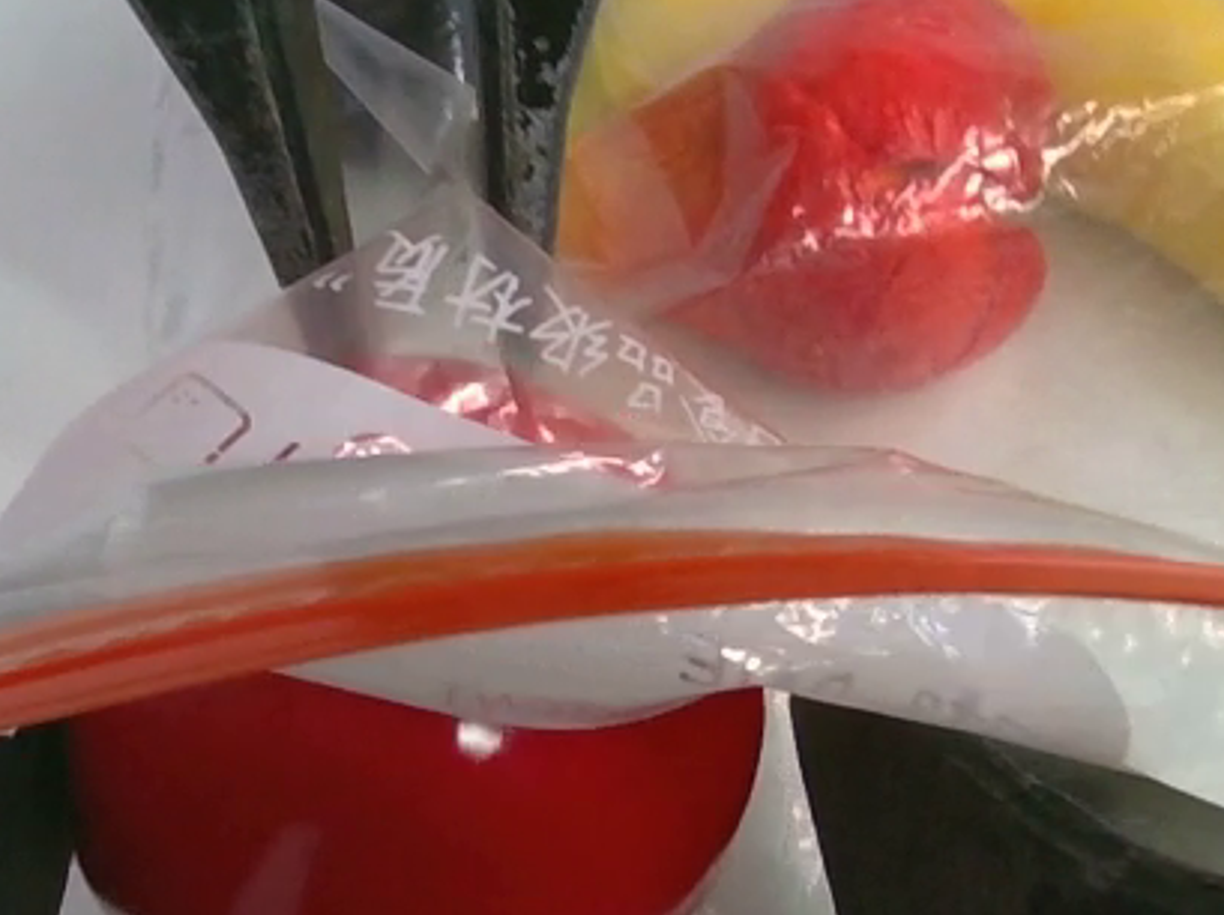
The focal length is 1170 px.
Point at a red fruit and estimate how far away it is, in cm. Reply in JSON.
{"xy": [408, 886], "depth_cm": 10.4}
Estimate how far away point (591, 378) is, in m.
0.114
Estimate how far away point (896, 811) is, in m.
0.115
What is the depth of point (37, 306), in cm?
23.4
